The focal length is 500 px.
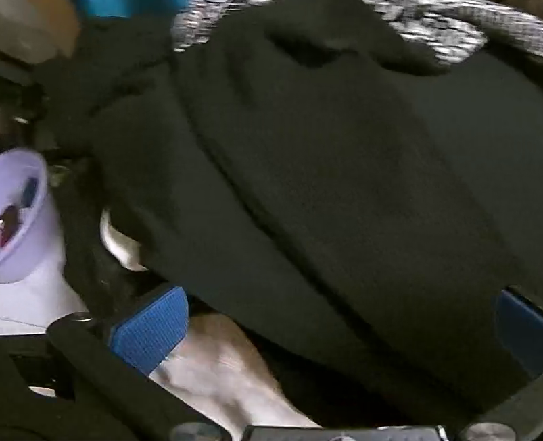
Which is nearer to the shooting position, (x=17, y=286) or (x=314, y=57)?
(x=314, y=57)

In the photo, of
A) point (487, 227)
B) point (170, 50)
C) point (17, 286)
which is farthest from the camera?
point (17, 286)

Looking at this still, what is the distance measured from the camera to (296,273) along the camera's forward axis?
1.048ft

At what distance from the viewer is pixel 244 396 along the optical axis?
0.421 meters

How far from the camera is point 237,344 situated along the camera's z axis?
0.439 metres

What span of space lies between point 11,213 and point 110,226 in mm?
1285

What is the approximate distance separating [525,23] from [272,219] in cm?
22.5

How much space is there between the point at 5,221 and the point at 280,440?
1642 millimetres

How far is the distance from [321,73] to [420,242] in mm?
124

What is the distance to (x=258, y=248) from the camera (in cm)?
32.2

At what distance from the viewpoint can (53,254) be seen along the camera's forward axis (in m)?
1.396

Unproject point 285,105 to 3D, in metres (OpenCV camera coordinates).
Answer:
(0.008, -0.073, 0.315)

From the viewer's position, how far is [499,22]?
309 millimetres

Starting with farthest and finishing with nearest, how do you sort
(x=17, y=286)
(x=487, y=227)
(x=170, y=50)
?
(x=17, y=286)
(x=170, y=50)
(x=487, y=227)

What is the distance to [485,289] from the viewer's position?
0.290m

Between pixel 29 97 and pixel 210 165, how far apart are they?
1.168m

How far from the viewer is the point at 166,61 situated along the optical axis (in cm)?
38.3

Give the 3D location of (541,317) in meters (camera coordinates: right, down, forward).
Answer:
(0.061, 0.024, 0.103)

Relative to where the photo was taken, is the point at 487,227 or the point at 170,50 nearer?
the point at 487,227

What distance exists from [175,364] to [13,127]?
121.3 centimetres

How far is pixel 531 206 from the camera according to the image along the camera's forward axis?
28.4cm

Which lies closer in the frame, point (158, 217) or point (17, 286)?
point (158, 217)

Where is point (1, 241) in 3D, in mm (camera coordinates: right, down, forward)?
(-872, 85, 1460)
